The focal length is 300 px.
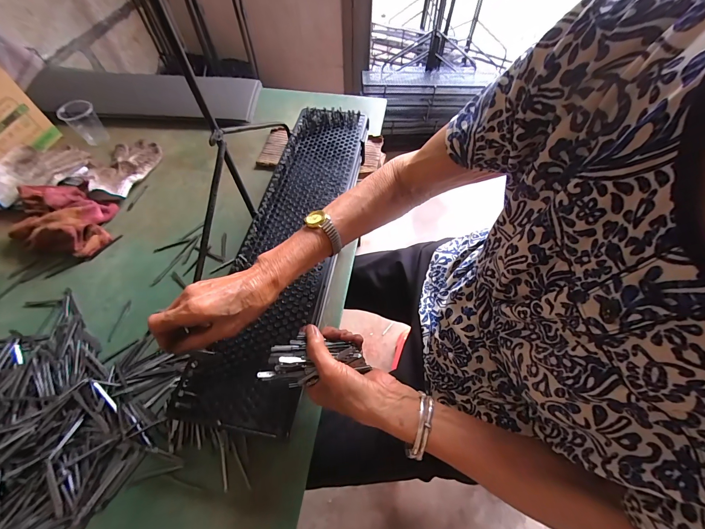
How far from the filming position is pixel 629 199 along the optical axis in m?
0.176

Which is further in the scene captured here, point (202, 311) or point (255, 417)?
point (255, 417)

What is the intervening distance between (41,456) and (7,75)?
74.3cm

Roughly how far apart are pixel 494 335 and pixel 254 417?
294 millimetres

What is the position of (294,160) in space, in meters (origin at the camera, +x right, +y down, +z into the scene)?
(-0.110, -0.197, 0.572)

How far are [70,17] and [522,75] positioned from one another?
5.000 feet

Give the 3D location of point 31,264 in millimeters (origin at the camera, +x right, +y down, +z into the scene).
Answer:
(-578, 0, 543)

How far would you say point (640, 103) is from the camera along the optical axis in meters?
0.169

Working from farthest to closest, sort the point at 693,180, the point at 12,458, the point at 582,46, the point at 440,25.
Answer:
the point at 440,25
the point at 12,458
the point at 582,46
the point at 693,180

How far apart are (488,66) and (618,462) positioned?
198.3 centimetres

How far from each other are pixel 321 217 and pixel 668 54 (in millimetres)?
305

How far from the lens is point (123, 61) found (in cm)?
128.1

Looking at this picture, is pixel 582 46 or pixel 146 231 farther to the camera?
pixel 146 231

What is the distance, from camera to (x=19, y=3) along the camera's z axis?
35.16 inches

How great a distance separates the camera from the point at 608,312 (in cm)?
18.9

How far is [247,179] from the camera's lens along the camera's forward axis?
658 mm

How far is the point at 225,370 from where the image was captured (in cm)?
37.9

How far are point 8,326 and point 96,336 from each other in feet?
0.491

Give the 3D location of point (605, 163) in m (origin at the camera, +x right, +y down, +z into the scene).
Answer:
(0.154, -0.061, 0.183)

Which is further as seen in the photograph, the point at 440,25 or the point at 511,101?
the point at 440,25

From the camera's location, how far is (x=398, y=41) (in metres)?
1.716

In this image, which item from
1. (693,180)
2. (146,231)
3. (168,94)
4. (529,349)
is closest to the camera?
(693,180)

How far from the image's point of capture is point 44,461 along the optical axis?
0.371 m
